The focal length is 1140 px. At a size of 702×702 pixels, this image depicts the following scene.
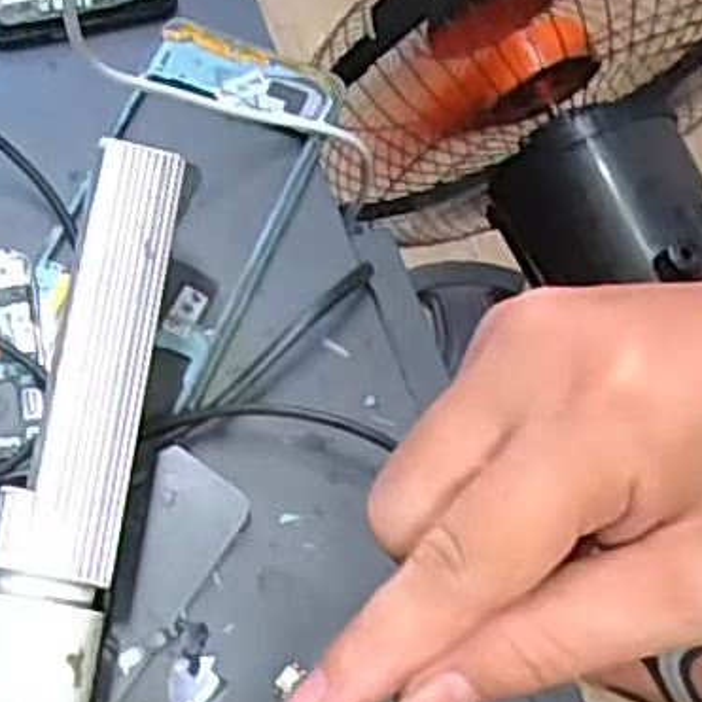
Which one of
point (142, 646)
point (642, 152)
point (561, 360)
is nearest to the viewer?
point (561, 360)

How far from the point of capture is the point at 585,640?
0.253 m

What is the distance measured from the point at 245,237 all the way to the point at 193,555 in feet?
0.374

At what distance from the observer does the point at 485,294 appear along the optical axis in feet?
3.944

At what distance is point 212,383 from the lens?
0.378 m

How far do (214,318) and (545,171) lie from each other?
0.331 m

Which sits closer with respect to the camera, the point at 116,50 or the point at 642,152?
the point at 116,50

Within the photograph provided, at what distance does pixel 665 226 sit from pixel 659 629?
0.436 m

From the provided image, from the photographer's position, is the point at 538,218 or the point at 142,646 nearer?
the point at 142,646

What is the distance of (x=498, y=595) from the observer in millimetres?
249

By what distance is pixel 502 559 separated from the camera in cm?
24.7

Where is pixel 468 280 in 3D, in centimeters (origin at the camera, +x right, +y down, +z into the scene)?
(11.7, -7.3, 120.9)

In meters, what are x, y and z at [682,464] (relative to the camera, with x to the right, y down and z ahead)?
(0.064, 0.022, 0.238)

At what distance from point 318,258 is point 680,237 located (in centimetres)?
31.3

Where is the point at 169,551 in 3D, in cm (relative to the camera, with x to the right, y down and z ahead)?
(-5.8, 6.4, 35.8)

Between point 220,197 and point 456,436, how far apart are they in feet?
0.593

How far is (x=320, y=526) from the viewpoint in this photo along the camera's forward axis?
0.371 metres

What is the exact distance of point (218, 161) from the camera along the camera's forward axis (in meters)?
0.412

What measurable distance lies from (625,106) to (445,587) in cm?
50.6

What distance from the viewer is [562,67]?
2.339ft

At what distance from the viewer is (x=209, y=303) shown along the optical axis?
389 mm

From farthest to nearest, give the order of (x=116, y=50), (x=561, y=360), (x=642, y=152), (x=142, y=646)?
(x=642, y=152) → (x=116, y=50) → (x=142, y=646) → (x=561, y=360)

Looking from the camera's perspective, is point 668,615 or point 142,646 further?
point 142,646
